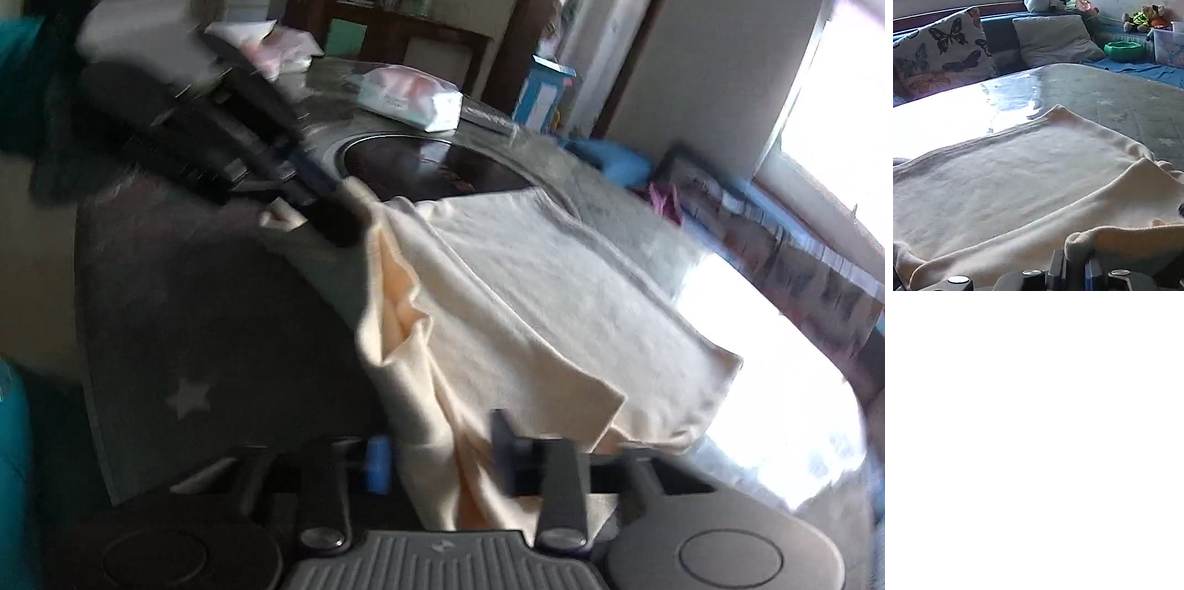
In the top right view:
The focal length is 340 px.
1. Is the green bowl located at (1123, 50) further away from the camera than the table located at (1163, 112)? (yes/no)
Yes
2. Is the cloth located at (1005, 184) further away from the camera than the grey pillow located at (1055, 40)? (yes/no)
No
3. Is the point at (962, 35) further away from the camera than the point at (1023, 177)? (yes/no)
Yes
